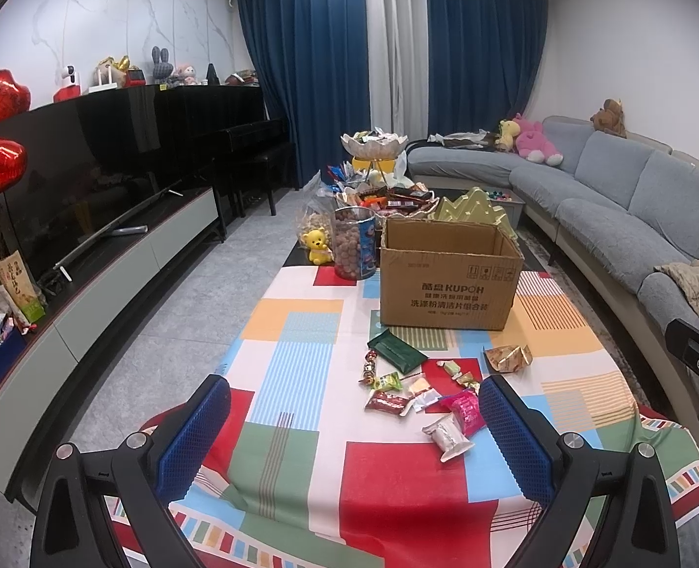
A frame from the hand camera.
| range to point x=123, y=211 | 130.2 centimetres |
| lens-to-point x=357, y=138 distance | 81.5 centimetres |
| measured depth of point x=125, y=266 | 103.3 centimetres |
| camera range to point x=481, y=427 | 34.5 centimetres |
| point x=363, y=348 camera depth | 49.7 centimetres |
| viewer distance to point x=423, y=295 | 48.2 centimetres |
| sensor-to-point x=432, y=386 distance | 42.1 centimetres |
